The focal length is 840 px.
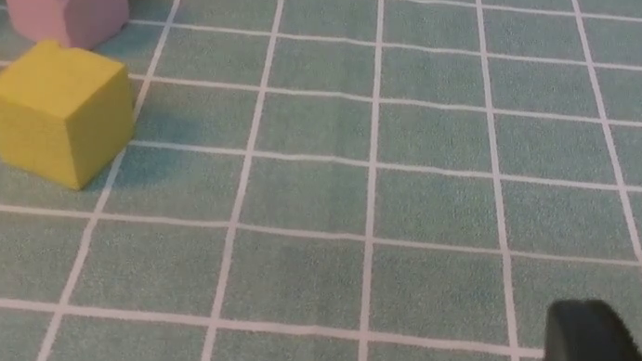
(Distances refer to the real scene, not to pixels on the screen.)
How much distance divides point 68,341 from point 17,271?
3.4 centimetres

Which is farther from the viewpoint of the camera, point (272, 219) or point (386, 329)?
point (272, 219)

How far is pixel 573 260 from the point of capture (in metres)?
0.291

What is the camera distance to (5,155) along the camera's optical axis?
30.7 cm

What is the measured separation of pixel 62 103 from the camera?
0.283 meters

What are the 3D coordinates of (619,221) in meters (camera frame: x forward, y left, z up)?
(0.305, -0.108, -0.015)

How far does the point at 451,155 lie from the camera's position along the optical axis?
325 mm

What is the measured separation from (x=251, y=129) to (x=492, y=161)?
0.095 metres

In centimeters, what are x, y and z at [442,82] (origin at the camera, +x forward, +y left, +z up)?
(35.8, -5.2, 4.2)

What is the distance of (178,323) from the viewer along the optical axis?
26.4 centimetres

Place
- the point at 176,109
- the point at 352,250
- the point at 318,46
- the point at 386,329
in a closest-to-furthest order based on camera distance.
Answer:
the point at 386,329 → the point at 352,250 → the point at 176,109 → the point at 318,46

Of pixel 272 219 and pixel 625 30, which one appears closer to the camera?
pixel 272 219

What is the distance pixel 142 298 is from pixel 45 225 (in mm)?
47

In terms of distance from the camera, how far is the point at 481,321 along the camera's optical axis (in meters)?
0.270

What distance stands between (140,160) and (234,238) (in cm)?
5.3

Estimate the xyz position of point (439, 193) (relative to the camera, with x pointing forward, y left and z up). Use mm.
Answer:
(311, -44, -5)

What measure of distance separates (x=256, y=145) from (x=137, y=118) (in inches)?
1.92

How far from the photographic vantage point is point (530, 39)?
38.2 centimetres

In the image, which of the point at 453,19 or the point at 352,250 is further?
the point at 453,19

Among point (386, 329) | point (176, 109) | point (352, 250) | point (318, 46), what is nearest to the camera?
point (386, 329)

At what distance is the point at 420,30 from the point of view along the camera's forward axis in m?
0.384

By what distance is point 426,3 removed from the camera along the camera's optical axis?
0.399 metres

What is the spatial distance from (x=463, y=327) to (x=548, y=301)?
32 mm
